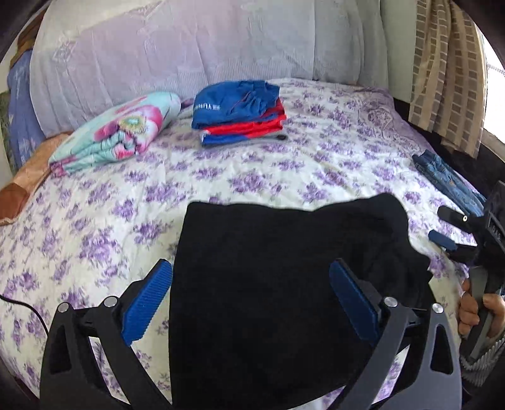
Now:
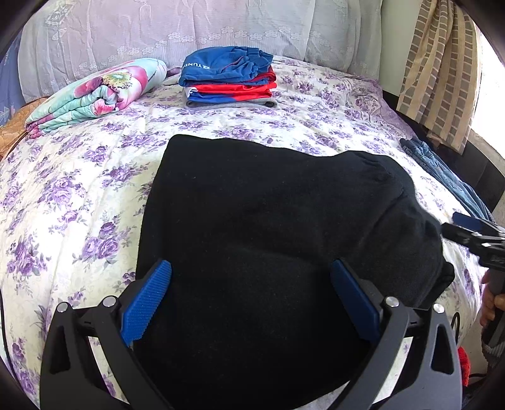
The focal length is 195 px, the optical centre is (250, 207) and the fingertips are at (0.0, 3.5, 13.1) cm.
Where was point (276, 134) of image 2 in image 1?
[285, 179]
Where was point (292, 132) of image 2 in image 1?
[301, 174]
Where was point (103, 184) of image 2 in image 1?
[135, 241]
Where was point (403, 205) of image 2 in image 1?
[391, 252]
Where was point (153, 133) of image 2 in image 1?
[173, 184]
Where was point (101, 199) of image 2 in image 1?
[135, 256]
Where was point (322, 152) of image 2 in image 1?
[328, 195]
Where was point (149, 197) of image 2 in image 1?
[175, 259]
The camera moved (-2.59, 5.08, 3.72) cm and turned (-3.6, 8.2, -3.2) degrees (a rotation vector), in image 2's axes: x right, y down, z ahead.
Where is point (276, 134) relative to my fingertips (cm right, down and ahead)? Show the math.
Match in image 1: (285, 179)
Lens distortion: too large to triangulate
Estimated depth ≈ 30.4 cm
Right of the camera ≈ 4.3 cm
Down from the camera ≈ -12.0 cm
From the fingertips = (right, down, depth) − fingertips = (4.3, -12.0, 30.4) − (0.0, 3.5, 13.1) = (4.3, -15.5, 17.3) cm
Between the fingers? no
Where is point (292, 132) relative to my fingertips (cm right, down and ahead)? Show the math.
Match in image 1: (301, 174)
Lens distortion: too large to triangulate
Estimated depth ≈ 31.8 cm
Right of the camera ≈ 7.4 cm
Down from the camera ≈ -13.1 cm
From the fingertips = (right, down, depth) − fingertips = (7.4, -13.1, 31.8) − (0.0, 3.5, 13.1) = (7.4, -16.6, 18.7) cm
Between the fingers? no
